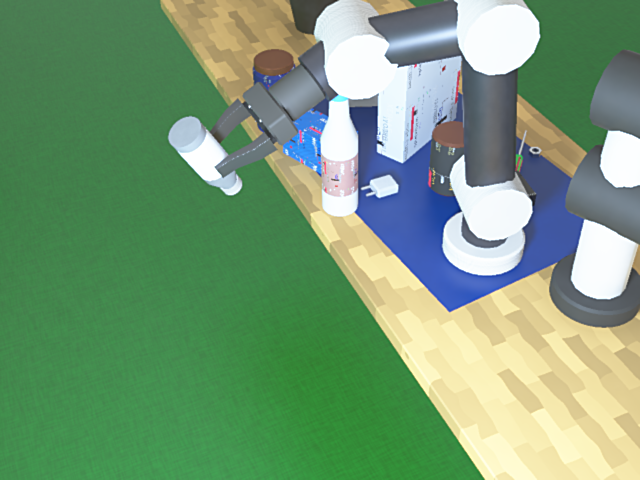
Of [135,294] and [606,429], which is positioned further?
[135,294]

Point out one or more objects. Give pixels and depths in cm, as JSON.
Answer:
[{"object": "box", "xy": [416, 106], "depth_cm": 149.7}]

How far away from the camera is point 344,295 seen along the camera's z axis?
85.57 inches

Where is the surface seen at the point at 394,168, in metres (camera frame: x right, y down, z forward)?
(0.133, -0.128, 1.535)

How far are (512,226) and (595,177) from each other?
0.177m

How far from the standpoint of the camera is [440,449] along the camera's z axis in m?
1.828

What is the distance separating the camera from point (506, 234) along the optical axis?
4.218 feet

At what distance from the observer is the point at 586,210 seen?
1151 mm

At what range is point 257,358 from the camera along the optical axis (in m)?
2.027

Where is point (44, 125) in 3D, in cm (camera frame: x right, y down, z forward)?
(-88.8, -36.9, 277.4)

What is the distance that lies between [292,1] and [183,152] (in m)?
0.854

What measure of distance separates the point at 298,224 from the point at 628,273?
1262 millimetres

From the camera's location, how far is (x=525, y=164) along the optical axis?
1.535 metres

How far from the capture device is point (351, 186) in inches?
55.43

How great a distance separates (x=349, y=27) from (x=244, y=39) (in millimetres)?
819

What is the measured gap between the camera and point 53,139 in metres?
2.715

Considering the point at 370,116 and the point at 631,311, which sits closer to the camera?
the point at 631,311

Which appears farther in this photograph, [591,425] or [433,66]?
[433,66]
